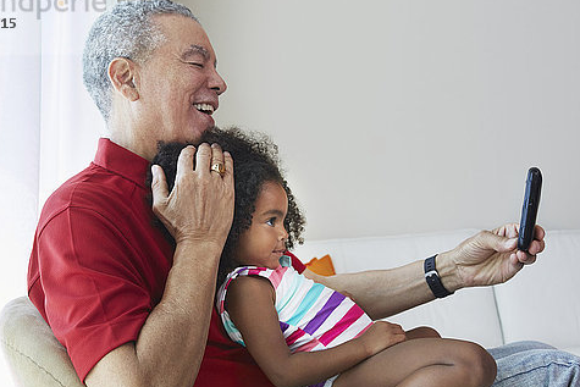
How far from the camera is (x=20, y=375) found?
1.01 m

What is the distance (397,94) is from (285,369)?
2.39 m

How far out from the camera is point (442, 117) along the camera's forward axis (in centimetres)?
343

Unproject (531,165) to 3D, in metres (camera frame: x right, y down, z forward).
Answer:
(1.15, -0.13, 3.49)

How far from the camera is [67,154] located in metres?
1.96

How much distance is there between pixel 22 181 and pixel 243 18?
2.04m

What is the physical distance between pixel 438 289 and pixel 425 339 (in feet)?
1.32

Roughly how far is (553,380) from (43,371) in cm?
77

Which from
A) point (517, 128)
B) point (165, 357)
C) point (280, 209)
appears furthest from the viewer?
point (517, 128)

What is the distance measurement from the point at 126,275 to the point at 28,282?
22 centimetres

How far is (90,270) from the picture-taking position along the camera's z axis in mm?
1010

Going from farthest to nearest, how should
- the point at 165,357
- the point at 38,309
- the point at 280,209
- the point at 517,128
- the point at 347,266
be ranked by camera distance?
the point at 517,128
the point at 347,266
the point at 280,209
the point at 38,309
the point at 165,357

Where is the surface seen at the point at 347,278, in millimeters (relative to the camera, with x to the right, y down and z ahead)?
(133, 199, 1696)

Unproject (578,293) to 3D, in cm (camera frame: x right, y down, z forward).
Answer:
(120, 42, 303)

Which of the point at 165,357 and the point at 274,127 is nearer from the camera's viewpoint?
the point at 165,357

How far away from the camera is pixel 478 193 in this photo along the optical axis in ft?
11.2

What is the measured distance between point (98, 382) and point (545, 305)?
240 cm

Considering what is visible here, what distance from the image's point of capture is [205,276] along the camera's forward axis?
1.10 metres

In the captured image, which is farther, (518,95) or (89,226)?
(518,95)

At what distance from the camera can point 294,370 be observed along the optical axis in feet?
3.95

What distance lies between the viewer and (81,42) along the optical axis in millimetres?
1960

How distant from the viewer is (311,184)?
3.33 metres

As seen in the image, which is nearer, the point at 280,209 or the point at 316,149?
the point at 280,209
